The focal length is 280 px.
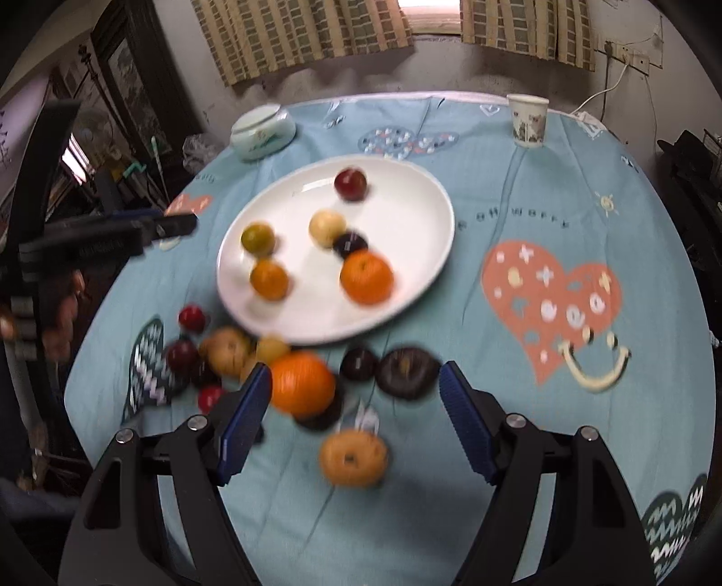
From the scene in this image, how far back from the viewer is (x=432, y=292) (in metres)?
0.237

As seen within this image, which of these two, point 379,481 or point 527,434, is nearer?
point 527,434

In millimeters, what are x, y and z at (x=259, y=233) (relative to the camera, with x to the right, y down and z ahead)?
(-105, -65, 280)

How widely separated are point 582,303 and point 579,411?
9.9 centimetres

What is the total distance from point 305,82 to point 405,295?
121.4cm

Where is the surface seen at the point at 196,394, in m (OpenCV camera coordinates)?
(-0.160, 0.099, 0.228)

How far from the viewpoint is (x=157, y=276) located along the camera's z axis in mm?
348

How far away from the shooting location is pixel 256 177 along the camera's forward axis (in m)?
0.428

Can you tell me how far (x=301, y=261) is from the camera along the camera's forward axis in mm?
288

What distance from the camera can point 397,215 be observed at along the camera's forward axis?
293 mm

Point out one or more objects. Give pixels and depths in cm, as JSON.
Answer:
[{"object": "dark fruit", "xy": [407, 365], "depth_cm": 19.0}, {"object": "tan fruit", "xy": [353, 458], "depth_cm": 15.5}, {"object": "white plate", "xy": [420, 212], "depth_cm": 27.8}]

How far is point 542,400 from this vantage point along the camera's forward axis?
16.6 centimetres

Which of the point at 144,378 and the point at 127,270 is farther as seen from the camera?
the point at 127,270

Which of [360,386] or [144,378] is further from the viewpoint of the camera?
[144,378]

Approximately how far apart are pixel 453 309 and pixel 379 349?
71 millimetres

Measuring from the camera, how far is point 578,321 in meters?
0.186

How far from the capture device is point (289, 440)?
193mm

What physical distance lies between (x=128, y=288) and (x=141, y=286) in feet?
0.150
